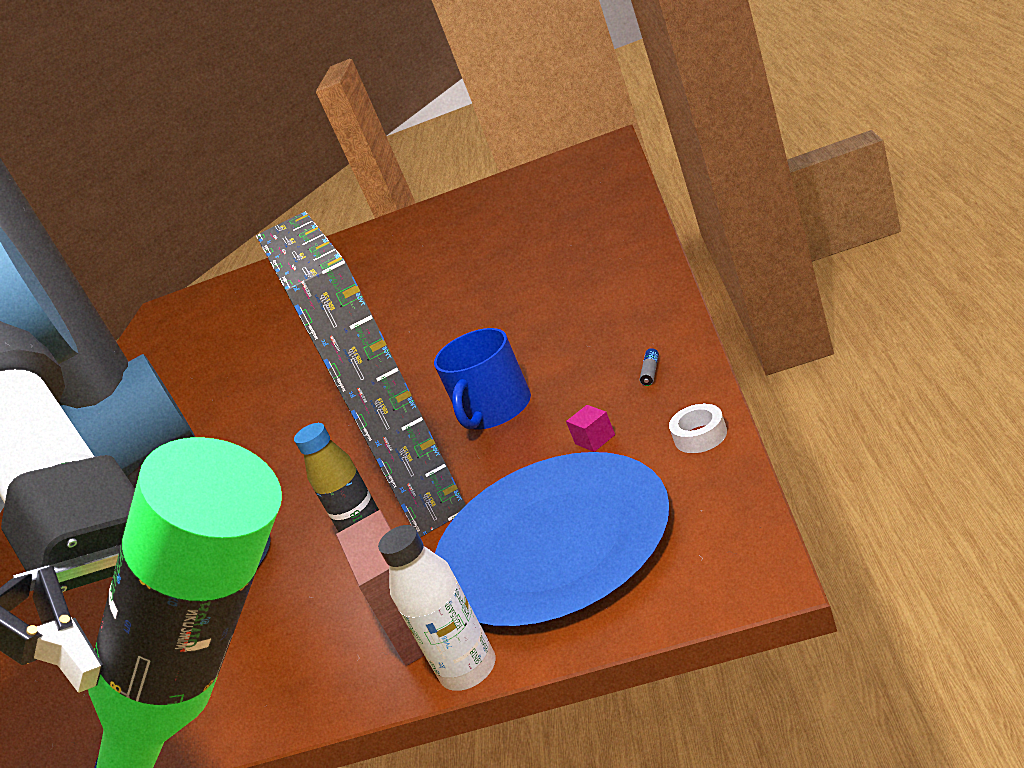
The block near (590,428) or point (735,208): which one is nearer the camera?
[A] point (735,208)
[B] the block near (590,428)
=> [B]
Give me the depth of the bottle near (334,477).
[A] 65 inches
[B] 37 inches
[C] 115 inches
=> [B]
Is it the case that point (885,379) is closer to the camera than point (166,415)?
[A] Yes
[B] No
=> [B]
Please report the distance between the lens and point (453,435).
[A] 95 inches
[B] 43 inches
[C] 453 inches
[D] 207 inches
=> [B]
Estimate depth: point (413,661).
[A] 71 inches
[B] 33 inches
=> [B]
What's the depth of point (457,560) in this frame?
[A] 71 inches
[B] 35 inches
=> [B]
